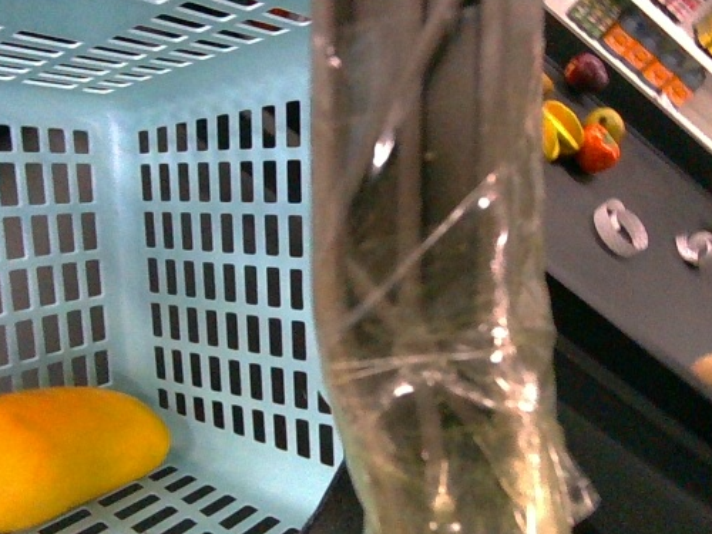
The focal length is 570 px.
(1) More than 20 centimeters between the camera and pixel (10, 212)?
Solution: yes
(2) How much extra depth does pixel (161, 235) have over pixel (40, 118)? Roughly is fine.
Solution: about 4 centimeters
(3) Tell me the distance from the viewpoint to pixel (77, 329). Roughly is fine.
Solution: about 32 centimeters
